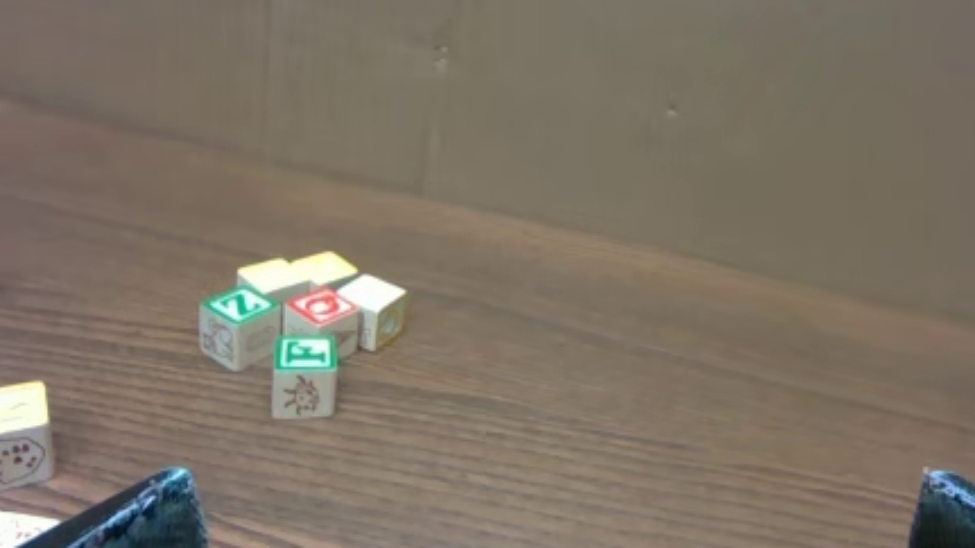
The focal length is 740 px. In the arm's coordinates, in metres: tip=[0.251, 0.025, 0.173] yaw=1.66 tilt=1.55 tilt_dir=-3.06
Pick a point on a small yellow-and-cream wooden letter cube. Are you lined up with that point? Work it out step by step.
Small yellow-and-cream wooden letter cube: pixel (3, 417)
Where the gripper would land, going straight down: below the image
Gap right in the image ≈ -0.197 m
Gap up in the image ≈ 0.162 m
Image right, in the arm's axes = (cos(yaw), sin(yaw)) = (cos(1.66), sin(1.66)) = (-0.089, 0.996)
Image up, in the arm's axes = (-sin(yaw), cos(yaw)) = (-0.996, -0.089)
Move = gap right · image right + gap up · image up = -0.197 · (-0.089, 0.996) + 0.162 · (-0.996, -0.089) = (-0.144, -0.211) m
Target = tip + move = (0.251, 0.025) + (-0.144, -0.211) = (0.107, -0.186) m
Distance to move = √((-0.144)² + (-0.211)²) = 0.255 m
Lined up (within 0.02 m)? 0.255 ≥ 0.02, so no
